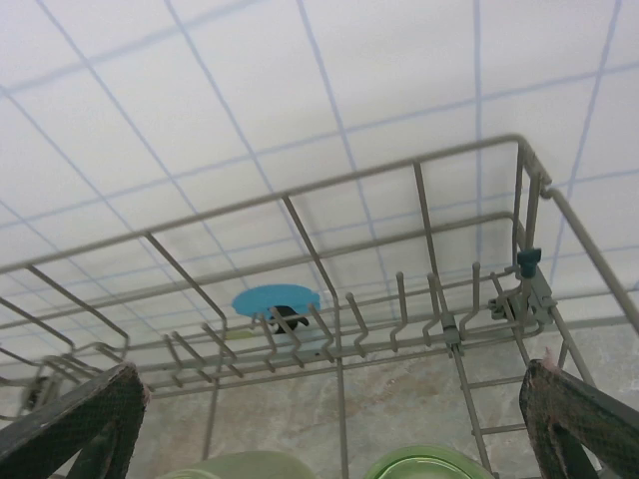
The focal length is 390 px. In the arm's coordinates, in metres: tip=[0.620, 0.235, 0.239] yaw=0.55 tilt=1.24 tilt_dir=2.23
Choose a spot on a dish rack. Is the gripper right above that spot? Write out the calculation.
Dish rack: pixel (285, 198)
Going straight down, the gripper lands at: (400, 476)
Gap right in the image ≈ -0.053 m
Gap up in the image ≈ 0.168 m
Image right, in the arm's axes = (cos(yaw), sin(yaw)) = (cos(0.55), sin(0.55)) = (0.853, 0.523)
Image up, in the arm's axes = (-sin(yaw), cos(yaw)) = (-0.523, 0.853)
Move = gap right · image right + gap up · image up = -0.053 · (0.853, 0.523) + 0.168 · (-0.523, 0.853) = (-0.133, 0.116) m
New position = tip + move = (0.620, 0.235) + (-0.133, 0.116) = (0.487, 0.351) m
Length of the move = √((-0.133)² + 0.116²) = 0.176 m
Lined up (within 0.02 m)? 0.176 ≥ 0.02, so no
